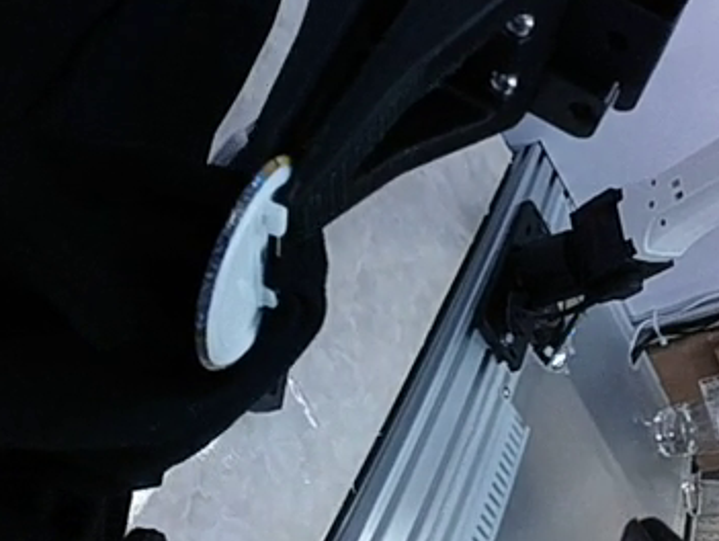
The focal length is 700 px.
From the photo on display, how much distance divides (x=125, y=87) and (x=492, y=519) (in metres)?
0.414

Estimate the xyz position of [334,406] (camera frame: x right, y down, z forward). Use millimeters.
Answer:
(-16, 86, 448)

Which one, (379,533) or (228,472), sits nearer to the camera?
(228,472)

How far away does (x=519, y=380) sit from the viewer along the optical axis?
632 millimetres

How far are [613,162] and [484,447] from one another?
0.392 meters

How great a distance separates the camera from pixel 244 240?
0.121 m

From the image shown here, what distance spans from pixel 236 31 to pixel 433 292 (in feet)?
0.831

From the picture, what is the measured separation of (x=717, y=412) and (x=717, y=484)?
0.317m

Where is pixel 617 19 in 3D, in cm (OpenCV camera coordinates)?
(5.8, -5.6, 14.7)

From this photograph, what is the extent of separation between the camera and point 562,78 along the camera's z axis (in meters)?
0.163

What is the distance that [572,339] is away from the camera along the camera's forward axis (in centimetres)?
73.3

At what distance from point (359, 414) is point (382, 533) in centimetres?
8.0

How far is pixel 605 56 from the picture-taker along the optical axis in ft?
0.514

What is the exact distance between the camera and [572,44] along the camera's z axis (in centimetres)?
15.7

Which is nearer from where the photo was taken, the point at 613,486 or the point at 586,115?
the point at 586,115

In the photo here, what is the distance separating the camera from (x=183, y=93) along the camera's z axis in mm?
395

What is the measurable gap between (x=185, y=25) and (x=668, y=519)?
2.661 feet

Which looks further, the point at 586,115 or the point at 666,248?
the point at 666,248

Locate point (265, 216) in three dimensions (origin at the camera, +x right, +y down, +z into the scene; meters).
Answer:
(-0.017, -0.009, 0.125)

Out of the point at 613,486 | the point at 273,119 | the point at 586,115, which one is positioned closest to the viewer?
the point at 273,119

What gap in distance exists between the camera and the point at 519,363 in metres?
0.622

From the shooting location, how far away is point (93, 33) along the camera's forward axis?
1.169 feet

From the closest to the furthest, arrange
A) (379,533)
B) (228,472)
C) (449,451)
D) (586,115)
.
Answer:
1. (586,115)
2. (228,472)
3. (379,533)
4. (449,451)
